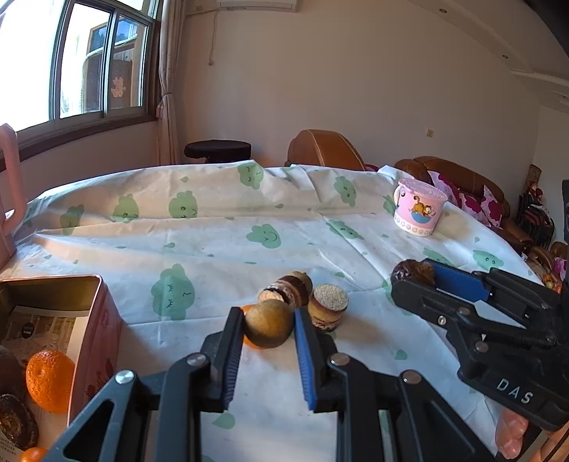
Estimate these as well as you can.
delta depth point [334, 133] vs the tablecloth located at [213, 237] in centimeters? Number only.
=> 119.1
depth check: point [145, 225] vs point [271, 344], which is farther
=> point [145, 225]
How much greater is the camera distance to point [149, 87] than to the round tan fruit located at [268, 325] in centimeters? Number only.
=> 154.1
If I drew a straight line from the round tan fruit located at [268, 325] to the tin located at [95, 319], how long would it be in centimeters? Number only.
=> 11.9
